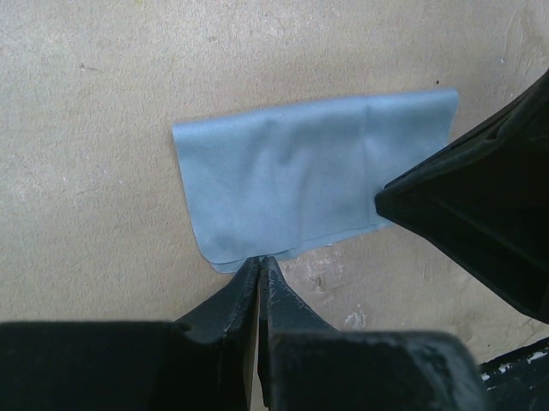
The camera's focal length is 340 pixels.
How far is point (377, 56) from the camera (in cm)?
16.3
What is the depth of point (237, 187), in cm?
14.6
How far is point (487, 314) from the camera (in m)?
0.200
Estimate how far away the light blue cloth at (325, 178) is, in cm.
16.2
